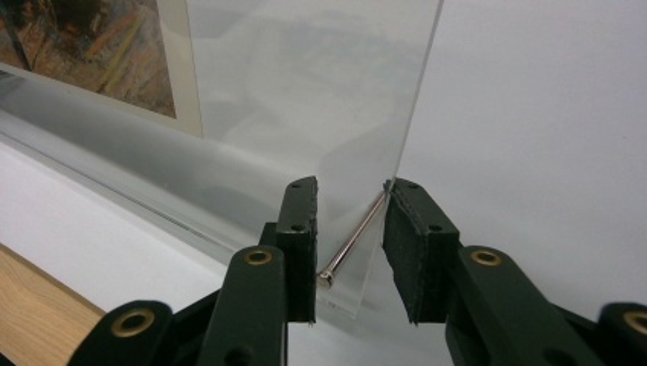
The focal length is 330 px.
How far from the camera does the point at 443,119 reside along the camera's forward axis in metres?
0.21

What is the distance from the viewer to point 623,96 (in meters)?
0.21

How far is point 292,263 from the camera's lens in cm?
7.9

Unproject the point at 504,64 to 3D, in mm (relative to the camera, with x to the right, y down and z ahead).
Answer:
(129, -84, 234)

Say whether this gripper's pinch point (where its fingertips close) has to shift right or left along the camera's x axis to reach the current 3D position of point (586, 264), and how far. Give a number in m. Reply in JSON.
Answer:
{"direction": "right", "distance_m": 0.109}

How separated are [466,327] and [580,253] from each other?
4.75 inches

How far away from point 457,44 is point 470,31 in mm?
23

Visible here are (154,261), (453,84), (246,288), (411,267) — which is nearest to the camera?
(246,288)

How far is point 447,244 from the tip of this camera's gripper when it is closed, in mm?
42

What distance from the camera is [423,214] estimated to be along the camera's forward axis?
8.4 cm

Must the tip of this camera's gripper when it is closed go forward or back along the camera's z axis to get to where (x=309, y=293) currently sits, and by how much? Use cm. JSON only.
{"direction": "back", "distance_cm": 3.1}

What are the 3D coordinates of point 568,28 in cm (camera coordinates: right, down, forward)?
(19.0, -11.9, 25.4)

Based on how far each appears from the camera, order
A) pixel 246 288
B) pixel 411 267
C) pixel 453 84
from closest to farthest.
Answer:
pixel 246 288, pixel 411 267, pixel 453 84

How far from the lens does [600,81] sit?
217 millimetres

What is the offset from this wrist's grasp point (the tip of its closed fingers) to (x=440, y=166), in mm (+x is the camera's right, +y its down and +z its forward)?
(57, -15, 73)

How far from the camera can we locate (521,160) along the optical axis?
183 millimetres

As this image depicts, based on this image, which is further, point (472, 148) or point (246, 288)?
point (472, 148)

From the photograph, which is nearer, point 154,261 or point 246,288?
point 246,288

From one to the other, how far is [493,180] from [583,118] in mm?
80

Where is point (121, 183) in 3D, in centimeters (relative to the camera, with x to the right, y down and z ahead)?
(-12.9, 0.1, 21.1)

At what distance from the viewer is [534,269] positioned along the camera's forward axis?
14.7 cm

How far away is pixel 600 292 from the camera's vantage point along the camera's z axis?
0.458 feet

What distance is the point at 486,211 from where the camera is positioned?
0.547 ft

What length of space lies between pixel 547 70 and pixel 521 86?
1.07 inches

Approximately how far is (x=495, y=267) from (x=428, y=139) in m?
0.14

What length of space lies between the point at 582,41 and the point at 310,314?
287mm
